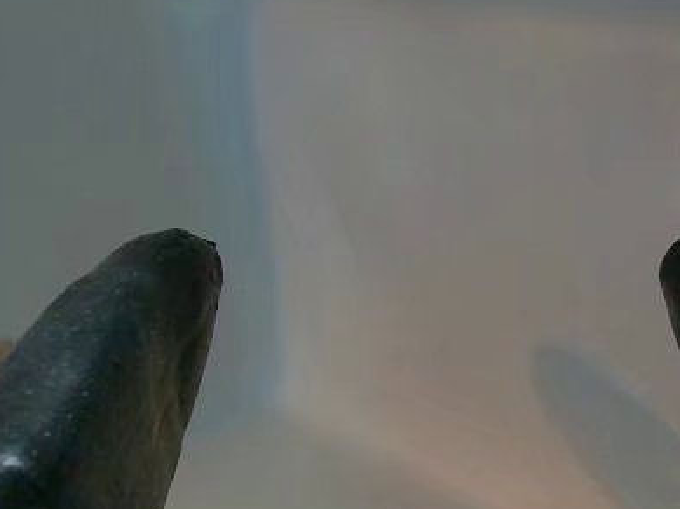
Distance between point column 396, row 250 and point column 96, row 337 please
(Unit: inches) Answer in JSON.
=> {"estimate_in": 4.9}
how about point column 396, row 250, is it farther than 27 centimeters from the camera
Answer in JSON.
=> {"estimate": false}
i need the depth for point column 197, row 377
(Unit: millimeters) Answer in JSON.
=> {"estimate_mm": 92}
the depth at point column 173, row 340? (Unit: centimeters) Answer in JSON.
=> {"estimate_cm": 7.8}
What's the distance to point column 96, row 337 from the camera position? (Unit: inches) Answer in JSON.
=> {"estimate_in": 2.6}
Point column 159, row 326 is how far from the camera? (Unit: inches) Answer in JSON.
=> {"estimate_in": 2.9}
